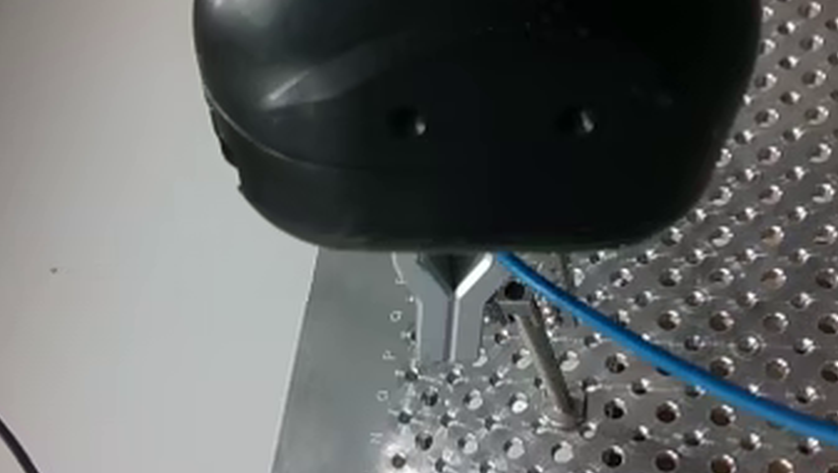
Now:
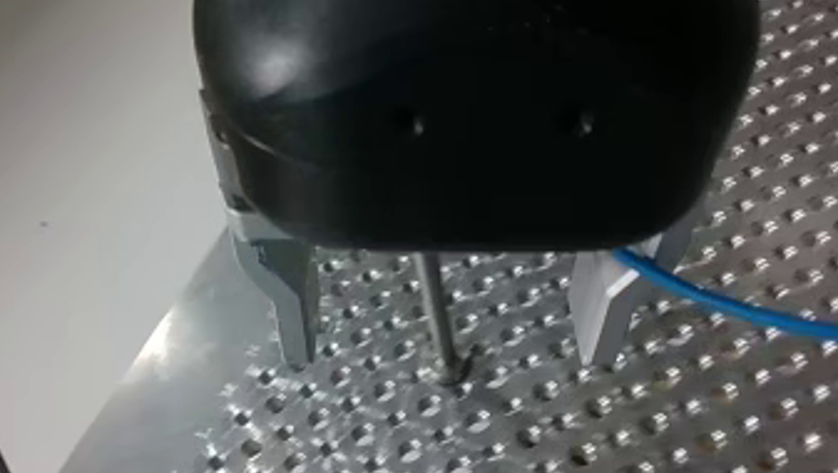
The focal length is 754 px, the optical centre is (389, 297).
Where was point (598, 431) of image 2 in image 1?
[729, 441]
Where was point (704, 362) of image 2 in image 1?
[809, 344]
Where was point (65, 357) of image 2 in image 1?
[123, 393]
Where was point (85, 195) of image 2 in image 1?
[84, 230]
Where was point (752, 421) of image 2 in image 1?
out of view
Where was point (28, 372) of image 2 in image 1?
[93, 417]
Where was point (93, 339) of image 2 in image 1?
[143, 369]
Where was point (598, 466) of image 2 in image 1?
out of view
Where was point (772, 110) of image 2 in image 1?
[799, 57]
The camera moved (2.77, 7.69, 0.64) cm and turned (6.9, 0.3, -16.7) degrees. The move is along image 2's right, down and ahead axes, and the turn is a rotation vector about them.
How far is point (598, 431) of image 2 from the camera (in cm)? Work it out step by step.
Match in image 1: (729, 441)
Lens distortion: small
Corrected for the turn = (729, 441) rotated by (-6.9, -0.3, 16.7) degrees = (666, 632)
Parallax in y = 632 - 431 = 201 px
Pixels from centre = 632 - 297 = 335 px
Depth = (focal length * move down - pixels from centre * move ahead) / parallax = (754 * 7.69 - 335 * 0.64) / 201 = (5798.26 - 214.4) / 201 = 5583.86 / 201 = 27.8 cm
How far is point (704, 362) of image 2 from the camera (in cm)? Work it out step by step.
Match in image 1: (809, 344)
Lens distortion: small
Corrected for the turn = (809, 344) rotated by (-6.9, -0.3, 16.7) degrees = (769, 557)
Parallax in y = 557 - 362 = 195 px
Pixels from centre = 557 - 297 = 260 px
Depth = (focal length * move down - pixels from centre * move ahead) / parallax = (754 * 7.69 - 260 * 0.64) / 195 = (5798.26 - 166.4) / 195 = 5631.86 / 195 = 28.9 cm
